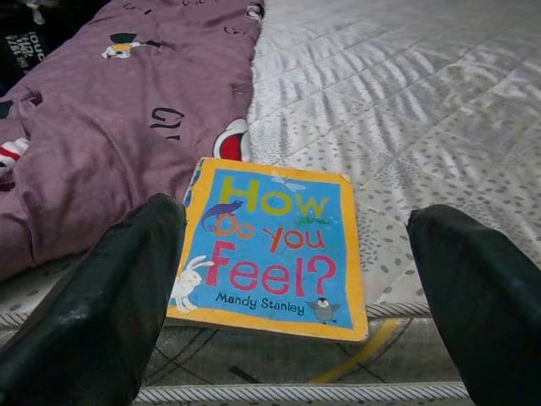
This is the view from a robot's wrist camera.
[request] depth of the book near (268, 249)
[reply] around 300 mm
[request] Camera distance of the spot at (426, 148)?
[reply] around 445 mm
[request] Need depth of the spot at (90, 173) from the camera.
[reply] around 295 mm
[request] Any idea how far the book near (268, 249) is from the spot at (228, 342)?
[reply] around 81 mm
